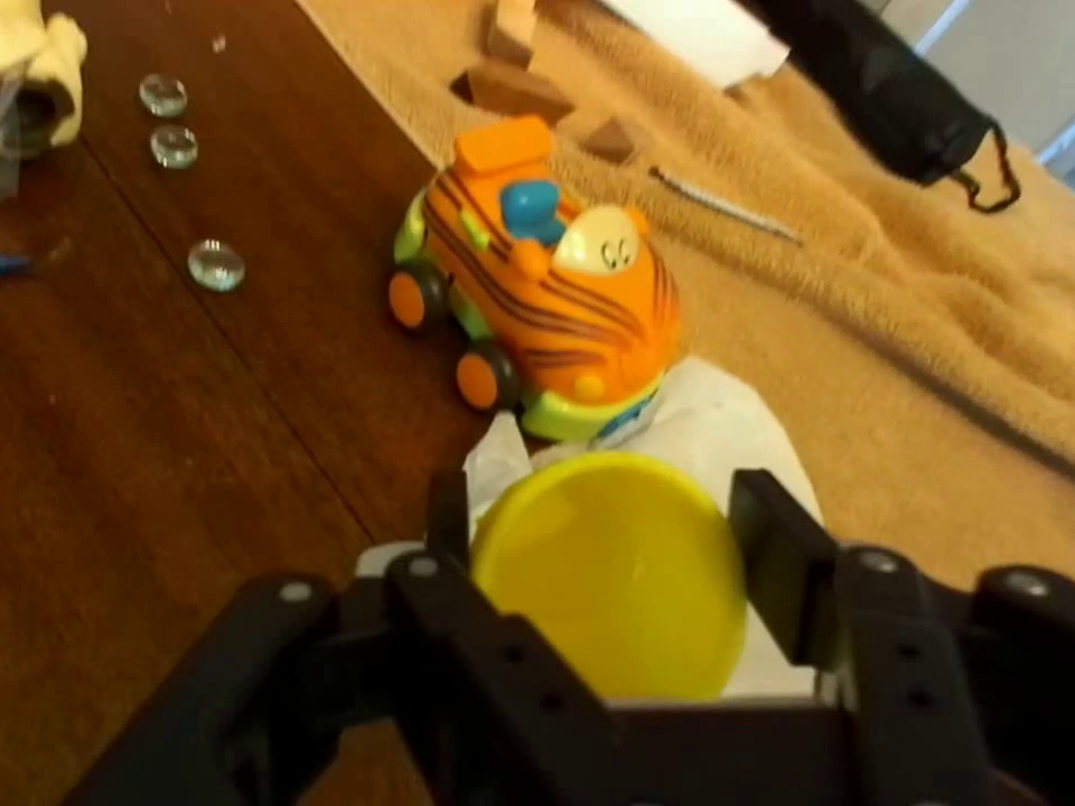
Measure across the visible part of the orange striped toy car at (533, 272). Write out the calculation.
Actual span ≈ 11.6 cm
Edges: (426, 184), (661, 377)
Apparent span = sqrt((661 - 426)^2 + (377 - 184)^2) = 304 px
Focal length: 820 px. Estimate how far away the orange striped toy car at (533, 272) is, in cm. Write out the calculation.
Distance = focal length * actual span / apparent span = 820 * 11.6 / 304 = 31.3 cm
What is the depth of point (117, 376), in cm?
27.1
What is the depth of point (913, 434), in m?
0.41
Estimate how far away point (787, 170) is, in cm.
49.1
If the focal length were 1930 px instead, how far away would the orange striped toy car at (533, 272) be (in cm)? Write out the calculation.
Distance = focal length * actual span / apparent span = 1930 * 11.6 / 304 = 73.6 cm
